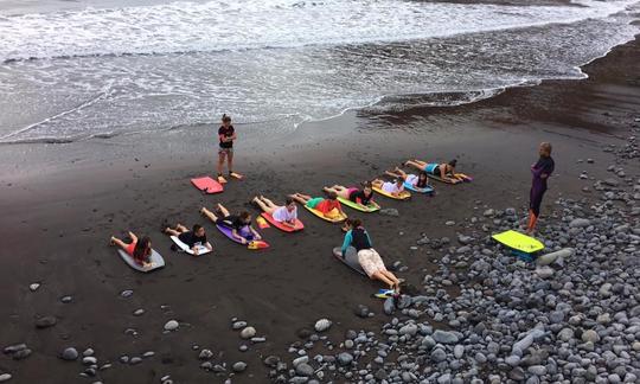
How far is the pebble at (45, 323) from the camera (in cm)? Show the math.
Edges: (35, 324), (57, 320)
Physical size ≈ 39.8 cm
Size in pixels = √((57 − 35)² + (324 − 320)²) = 22 px
Focal length ≈ 530 px
Distance = focal length × physical size ÷ size in pixels = 530 × 39.8 ÷ 22 = 958.8 cm
